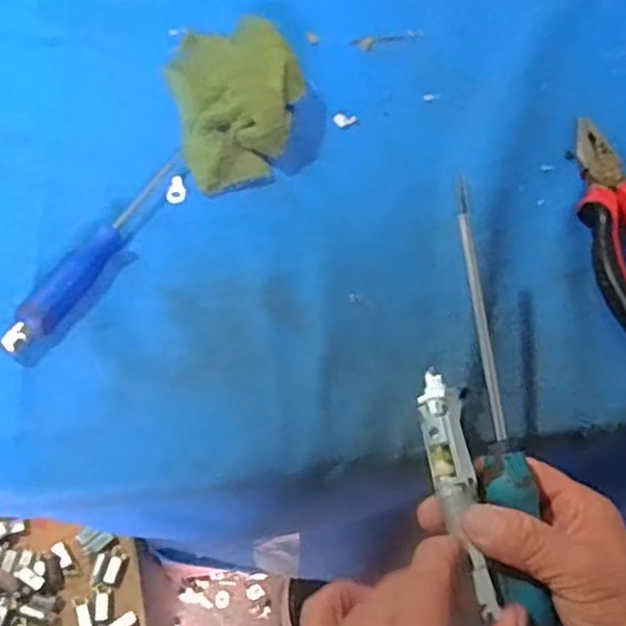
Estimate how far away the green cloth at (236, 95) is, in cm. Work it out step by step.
Edges: (206, 33), (250, 185)
Physical span ≈ 10.2 cm
Span in pixels = sqrt((250 - 206)^2 + (185 - 33)^2) = 158 px
Focal length ≈ 740 px
Depth = focal length * physical span / span in pixels = 740 * 10.2 / 158 = 47.8 cm
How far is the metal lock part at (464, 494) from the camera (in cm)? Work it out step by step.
Edges: (429, 369), (486, 619)
Physical span ≈ 12.4 cm
Span in pixels = sqrt((486 - 429)^2 + (619 - 369)^2) = 256 px
Depth = focal length * physical span / span in pixels = 740 * 12.4 / 256 = 35.8 cm
